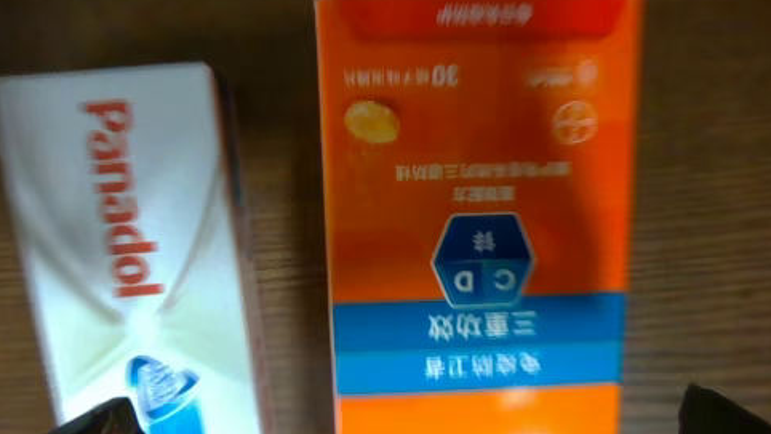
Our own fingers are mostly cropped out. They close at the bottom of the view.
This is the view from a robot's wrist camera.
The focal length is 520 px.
Question: Is the gripper's aim off the orange box seen at x=477, y=76 by no more than 2.9 centimeters? Yes or no?
Answer: no

Question: State whether the white Panadol box seen at x=117, y=168 appears left or right of the gripper.
Answer: left

Question: Approach-axis distance from fingertips to the white Panadol box seen at x=117, y=168, please. Report lengths in centimetres.
Answer: 4.5

Question: How far does the camera sit from the orange box seen at x=477, y=76? Report lengths in centimetres.
Answer: 10.8

